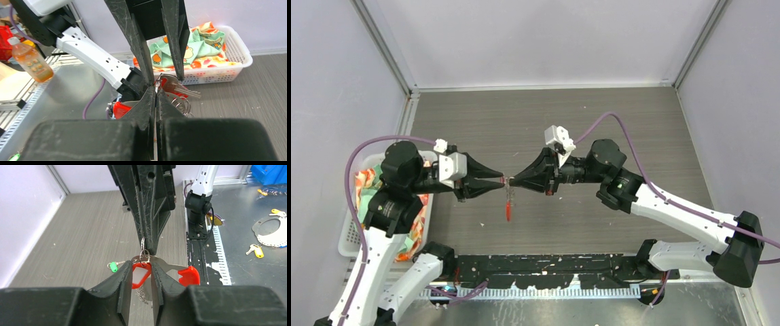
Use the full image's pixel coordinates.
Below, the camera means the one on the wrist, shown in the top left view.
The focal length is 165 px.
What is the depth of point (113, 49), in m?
0.780
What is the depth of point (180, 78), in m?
0.155
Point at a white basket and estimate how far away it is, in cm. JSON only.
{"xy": [243, 55], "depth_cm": 53.2}
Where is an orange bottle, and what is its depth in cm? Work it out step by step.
Position in the image: (32, 60)
Endpoints: (21, 66), (38, 51)
Apparent size = √((38 − 21)² + (66 − 51)²) = 23 px
Physical size ≈ 8.3 cm
Depth = focal length × physical size ÷ apparent size = 165 × 8.3 ÷ 23 = 59.5 cm
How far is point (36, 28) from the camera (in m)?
0.375
